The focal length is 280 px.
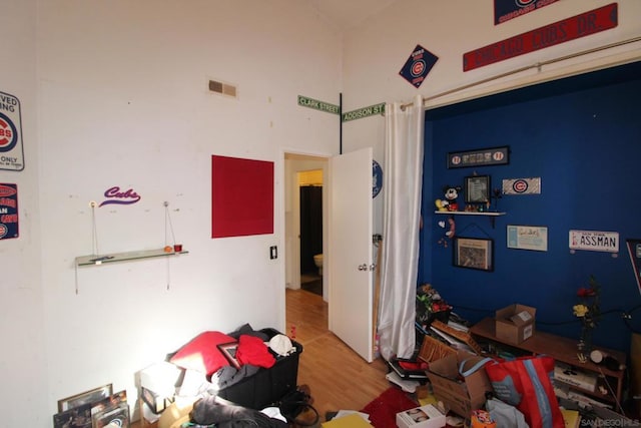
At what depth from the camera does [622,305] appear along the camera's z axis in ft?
7.14

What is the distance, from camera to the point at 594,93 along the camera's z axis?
225 centimetres

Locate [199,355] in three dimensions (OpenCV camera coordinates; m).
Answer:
(-0.87, 1.02, 2.04)

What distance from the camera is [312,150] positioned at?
308 cm

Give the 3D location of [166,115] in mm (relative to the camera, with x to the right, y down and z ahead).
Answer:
(-1139, -727, 2090)

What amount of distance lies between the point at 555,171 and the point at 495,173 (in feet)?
1.50

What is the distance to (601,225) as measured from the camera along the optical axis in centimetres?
225

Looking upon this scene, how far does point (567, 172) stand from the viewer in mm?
2383

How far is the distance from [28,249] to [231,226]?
124 cm

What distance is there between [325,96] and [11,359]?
3160 millimetres

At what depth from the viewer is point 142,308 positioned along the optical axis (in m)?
2.01

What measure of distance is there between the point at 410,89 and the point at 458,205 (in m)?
1.30

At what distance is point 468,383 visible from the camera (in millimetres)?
1849

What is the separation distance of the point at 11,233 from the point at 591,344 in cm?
386

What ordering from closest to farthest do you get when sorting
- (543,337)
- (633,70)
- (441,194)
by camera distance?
(633,70) < (543,337) < (441,194)

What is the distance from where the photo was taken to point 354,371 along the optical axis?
2.58 meters

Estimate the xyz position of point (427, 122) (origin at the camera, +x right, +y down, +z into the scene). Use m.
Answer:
(1.20, -1.02, 3.17)

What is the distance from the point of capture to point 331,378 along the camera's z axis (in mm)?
2477

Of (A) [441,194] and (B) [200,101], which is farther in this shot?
(A) [441,194]

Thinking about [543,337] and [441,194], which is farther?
[441,194]

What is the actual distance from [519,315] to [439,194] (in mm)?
1390

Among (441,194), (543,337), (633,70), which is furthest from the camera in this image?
(441,194)

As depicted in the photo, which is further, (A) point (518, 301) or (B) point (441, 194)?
(B) point (441, 194)
